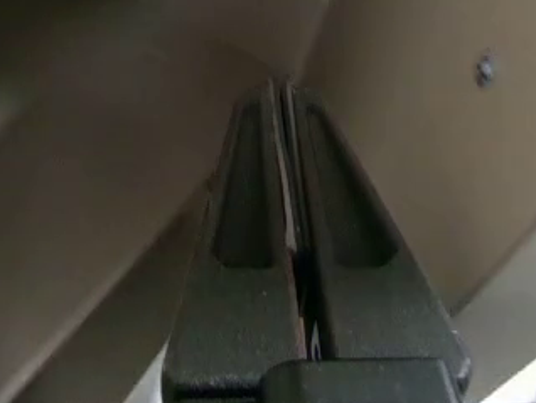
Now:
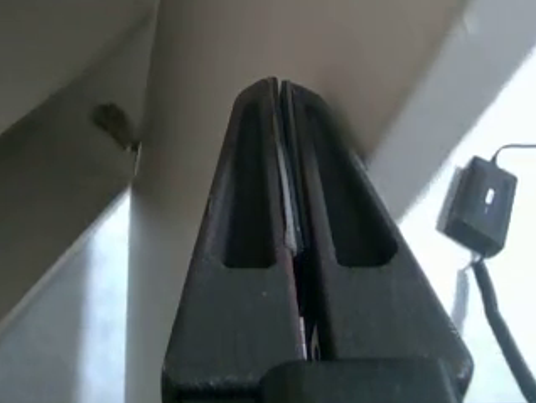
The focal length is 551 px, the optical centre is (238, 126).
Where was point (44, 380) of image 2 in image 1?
out of view
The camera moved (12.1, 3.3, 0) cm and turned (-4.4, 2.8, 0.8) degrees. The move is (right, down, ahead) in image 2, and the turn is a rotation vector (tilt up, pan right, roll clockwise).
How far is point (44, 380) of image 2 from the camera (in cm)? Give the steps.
Match in image 1: out of view, so can't triangulate
Depth by eye ≈ 67.0 cm
